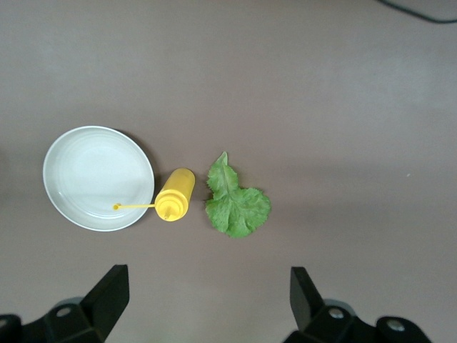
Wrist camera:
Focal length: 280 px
Q1. To grab the yellow squeeze bottle near (173, 198), should the operator jog the gripper to the right or left, as seen in the camera image?
(A) left
(B) right
A1. (A) left

Q2. If the yellow squeeze bottle near (173, 198) were moved to the opposite side of the gripper, would it then be to the left of the gripper from the camera's view?
(A) no
(B) yes
A2. (A) no

Q3. If someone blew on the plate near (96, 168) from the side facing away from the middle of the photo, which way would it drift in the image, right or left?
(A) left
(B) right
A3. (B) right

